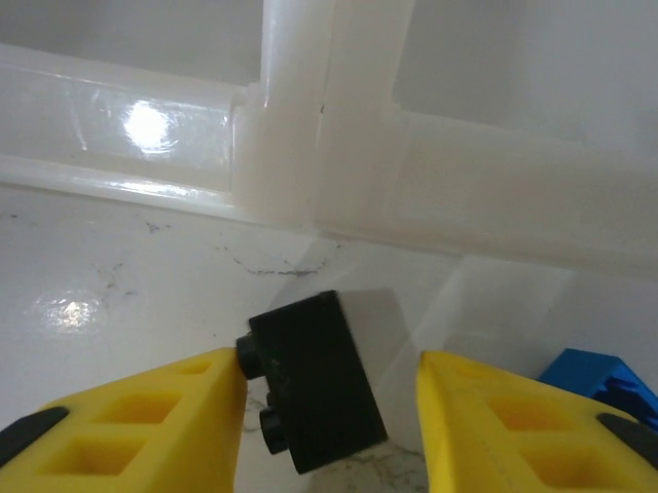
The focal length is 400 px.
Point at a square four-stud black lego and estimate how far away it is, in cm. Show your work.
Pixel: (321, 416)
Opposite edges: (280, 308), (334, 460)
Size in pixels = √((334 − 280)² + (460 − 308)²) = 161 px
True size ≈ 3.1 cm
Distance = focal length × true size ÷ size in pixels = 400 × 3.1 ÷ 161 = 7.7 cm
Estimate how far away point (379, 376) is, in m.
0.11
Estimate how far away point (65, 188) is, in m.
0.11
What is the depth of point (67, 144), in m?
0.08
